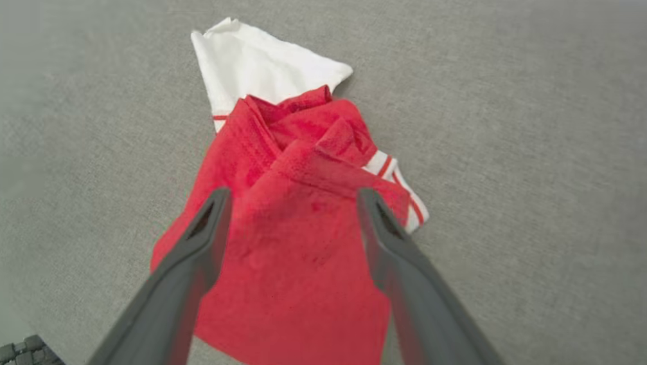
The depth of the point at (x=560, y=300) is 197 millimetres.
In camera coordinates, the point at (x=217, y=309) has a depth of 157 millimetres.
Of the pair the point at (x=568, y=131) and the point at (x=187, y=62), the one farther out is the point at (x=187, y=62).
Measured point to point, the point at (x=552, y=327) and the point at (x=3, y=268) are 421 millimetres apart.
